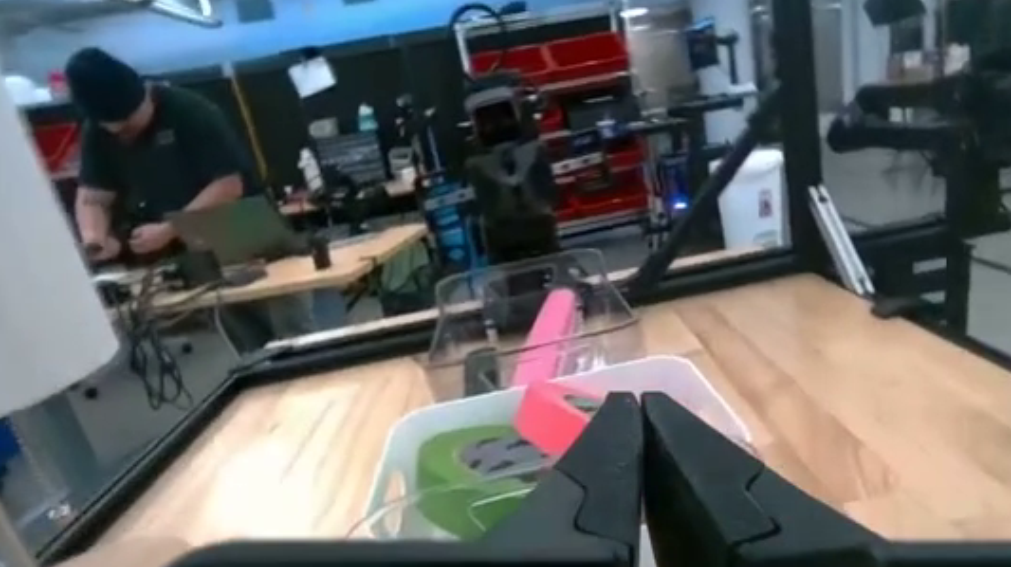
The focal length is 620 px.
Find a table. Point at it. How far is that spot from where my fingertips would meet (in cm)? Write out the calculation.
Where the fingertips would meet: pixel (644, 424), depth ≈ 11.0 cm
Table: pixel (327, 268), depth ≈ 198.0 cm
Ahead = object depth - fingertip depth = 198.0 - 11.0 = 187.0 cm
Right of the fingertips ≈ -85.2 cm
Down from the fingertips ≈ -17.8 cm
Total distance = sqrt(ahead^2 + right^2 + down^2) = sqrt(187.0^2 + (-85.2)^2 + (-17.8)^2) = 206.3 cm
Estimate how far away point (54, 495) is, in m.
2.54
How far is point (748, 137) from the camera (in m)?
0.73
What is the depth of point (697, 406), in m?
0.38
